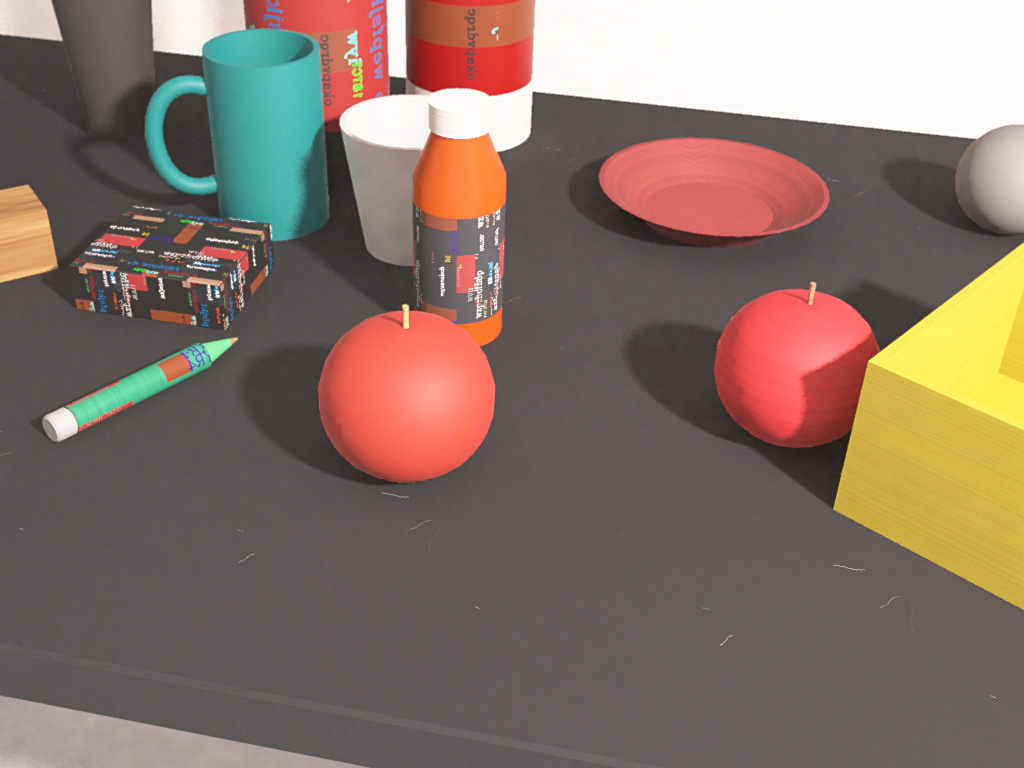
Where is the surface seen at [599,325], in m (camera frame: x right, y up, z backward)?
(0.047, 0.031, -0.653)

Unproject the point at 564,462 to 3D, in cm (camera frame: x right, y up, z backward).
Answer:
(2.4, -3.6, -55.4)

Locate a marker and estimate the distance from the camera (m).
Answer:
[132,389], 0.571 m

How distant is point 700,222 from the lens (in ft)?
2.459

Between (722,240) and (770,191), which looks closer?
(722,240)

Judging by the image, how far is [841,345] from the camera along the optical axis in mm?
528

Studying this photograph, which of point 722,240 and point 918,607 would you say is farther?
point 722,240

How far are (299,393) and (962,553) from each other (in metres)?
0.309

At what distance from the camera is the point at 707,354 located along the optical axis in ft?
2.076

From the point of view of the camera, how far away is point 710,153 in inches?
31.73

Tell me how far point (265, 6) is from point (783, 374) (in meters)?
0.392

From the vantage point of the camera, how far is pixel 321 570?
1.608ft

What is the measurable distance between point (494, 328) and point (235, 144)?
0.189 meters

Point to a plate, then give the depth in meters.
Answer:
(713, 190), 0.788 meters

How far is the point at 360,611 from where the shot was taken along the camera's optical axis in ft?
1.548

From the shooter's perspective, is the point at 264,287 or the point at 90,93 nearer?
the point at 264,287

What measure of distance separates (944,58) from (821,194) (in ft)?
1.199

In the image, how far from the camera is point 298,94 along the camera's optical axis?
67.9 cm

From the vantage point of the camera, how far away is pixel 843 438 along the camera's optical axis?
1.889ft
